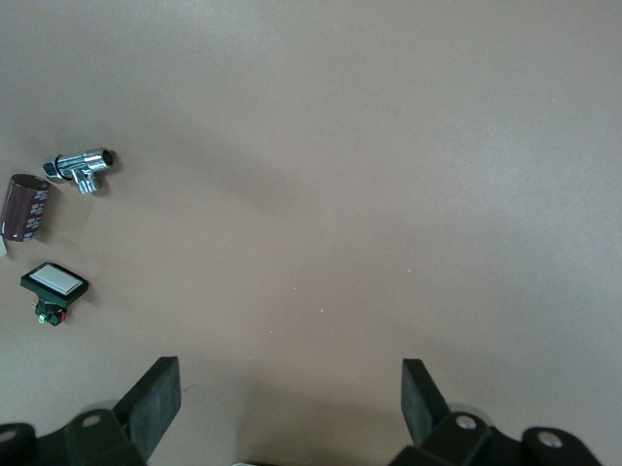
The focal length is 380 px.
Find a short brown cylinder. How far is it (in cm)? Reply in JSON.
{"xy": [29, 189], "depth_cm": 34.6}
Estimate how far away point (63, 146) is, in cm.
35.5
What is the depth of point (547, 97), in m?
0.305
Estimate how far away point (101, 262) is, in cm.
38.9
